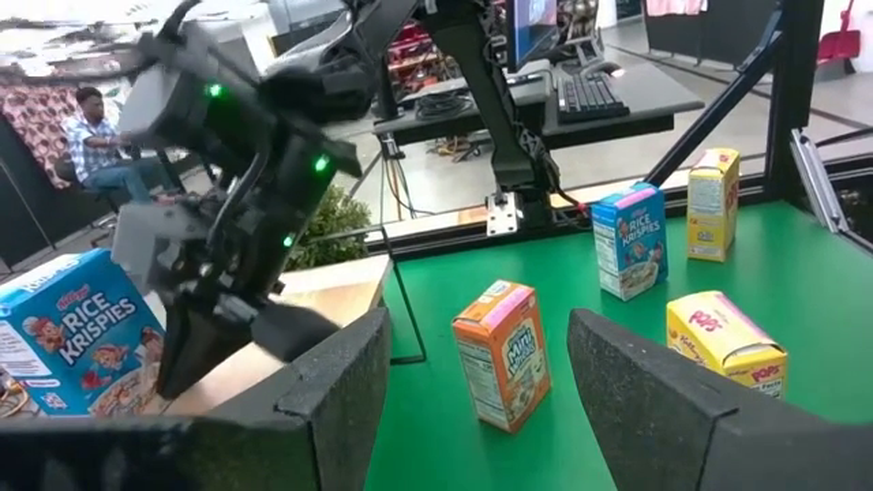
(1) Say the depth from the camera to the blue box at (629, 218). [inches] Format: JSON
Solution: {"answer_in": 19}
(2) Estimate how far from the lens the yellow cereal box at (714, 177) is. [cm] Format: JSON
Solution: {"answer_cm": 51}
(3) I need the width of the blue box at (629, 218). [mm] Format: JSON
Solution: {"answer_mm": 81}
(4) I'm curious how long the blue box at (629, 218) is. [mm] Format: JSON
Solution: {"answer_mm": 130}
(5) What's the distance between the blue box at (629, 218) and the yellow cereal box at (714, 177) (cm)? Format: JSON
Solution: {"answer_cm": 12}
